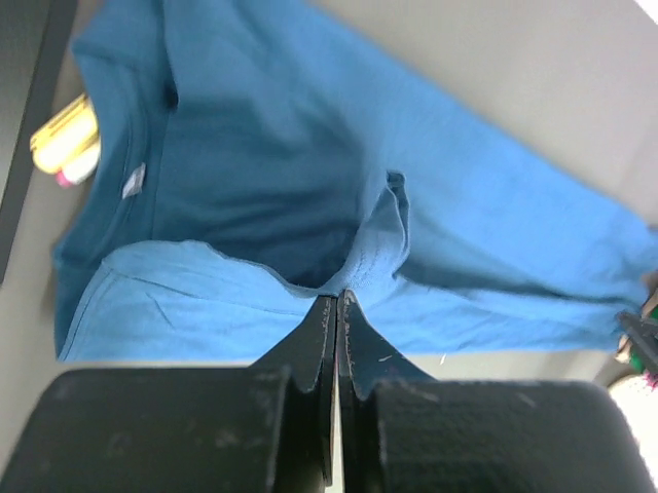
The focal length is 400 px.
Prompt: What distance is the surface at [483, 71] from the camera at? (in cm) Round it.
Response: 33 centimetres.

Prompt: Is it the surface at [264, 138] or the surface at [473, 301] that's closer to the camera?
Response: The surface at [264, 138].

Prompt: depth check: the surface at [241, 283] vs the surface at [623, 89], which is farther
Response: The surface at [623, 89].

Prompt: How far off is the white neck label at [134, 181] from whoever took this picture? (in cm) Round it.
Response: 26 centimetres.

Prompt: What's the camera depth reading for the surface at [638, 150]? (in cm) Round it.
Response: 45 centimetres.

